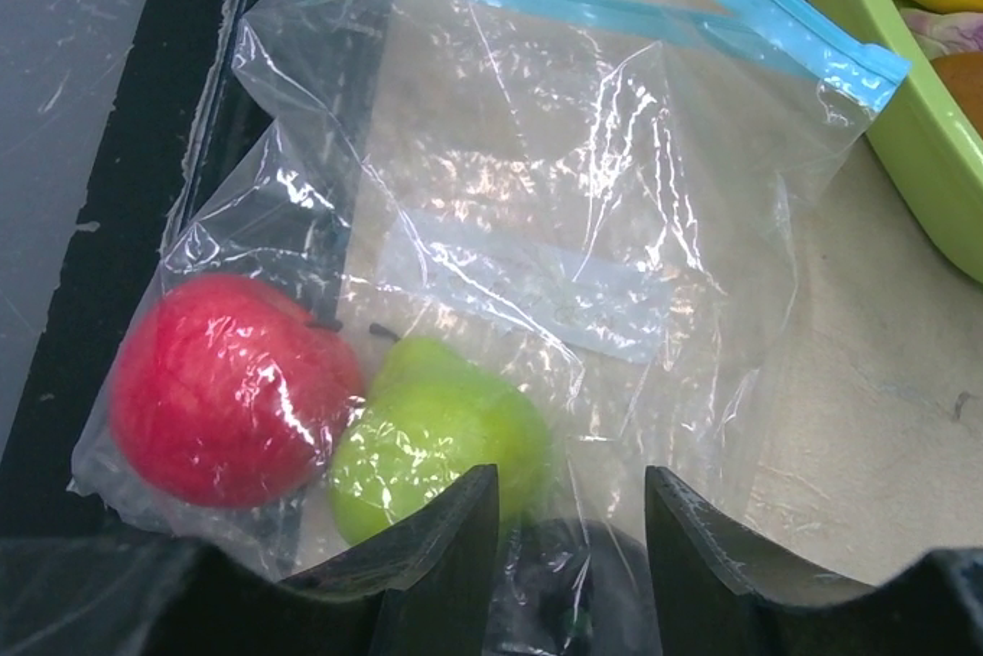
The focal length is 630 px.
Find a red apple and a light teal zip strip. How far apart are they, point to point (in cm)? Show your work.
Red apple: pixel (234, 383), depth ≈ 18.8 cm
Light teal zip strip: pixel (783, 48), depth ≈ 17.7 cm
Offset across the image ≈ 18.8 cm
Depth offset = 18.8 - 17.7 = 1.1 cm
Straight-line distance = √(offset across the image² + depth offset²) = √(18.8² + 1.1²) = 18.8 cm
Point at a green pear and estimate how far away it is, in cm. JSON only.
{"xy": [452, 419], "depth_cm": 19.2}
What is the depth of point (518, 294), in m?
0.26
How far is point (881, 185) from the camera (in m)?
0.26
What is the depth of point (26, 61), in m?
0.31
